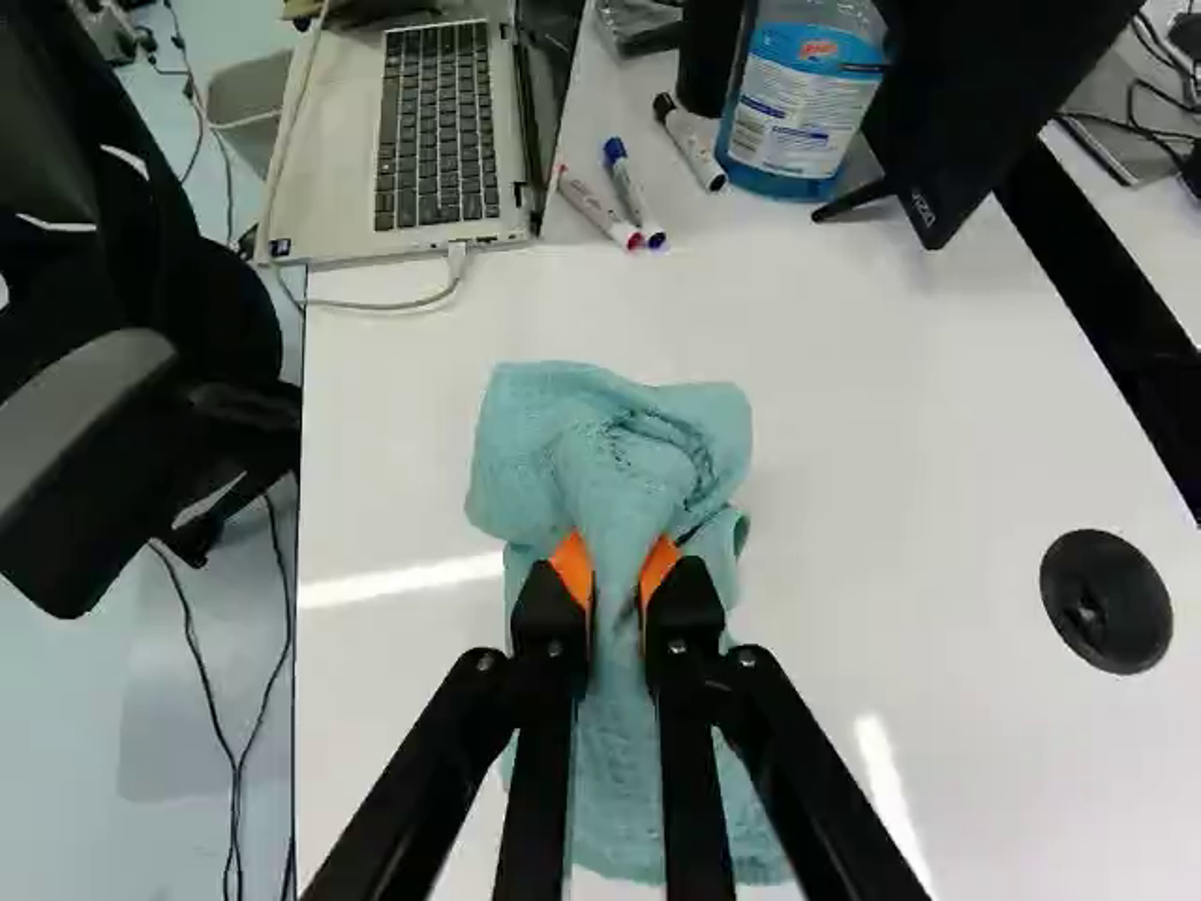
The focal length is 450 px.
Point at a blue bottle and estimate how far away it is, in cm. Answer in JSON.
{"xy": [800, 113], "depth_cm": 32.6}
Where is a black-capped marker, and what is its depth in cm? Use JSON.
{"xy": [687, 139], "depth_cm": 39.7}
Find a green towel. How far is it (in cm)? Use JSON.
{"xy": [612, 442], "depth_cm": 15.7}
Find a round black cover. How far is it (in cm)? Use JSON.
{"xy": [1106, 599], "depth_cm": 27.8}
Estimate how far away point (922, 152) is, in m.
0.309
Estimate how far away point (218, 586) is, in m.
1.029
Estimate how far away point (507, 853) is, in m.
0.082
